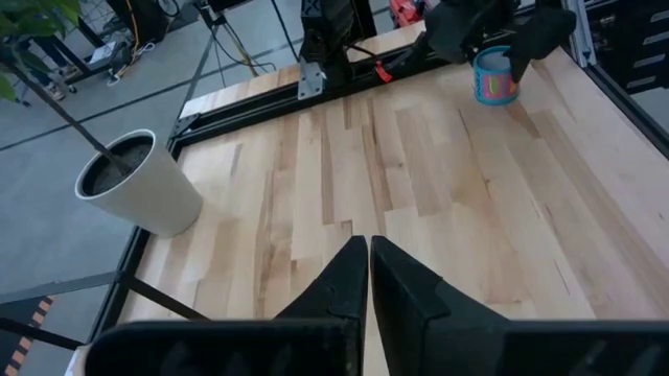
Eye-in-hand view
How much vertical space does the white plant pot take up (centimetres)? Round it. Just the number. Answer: 13
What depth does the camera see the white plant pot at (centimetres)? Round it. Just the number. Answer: 50
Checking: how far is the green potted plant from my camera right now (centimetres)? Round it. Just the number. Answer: 45
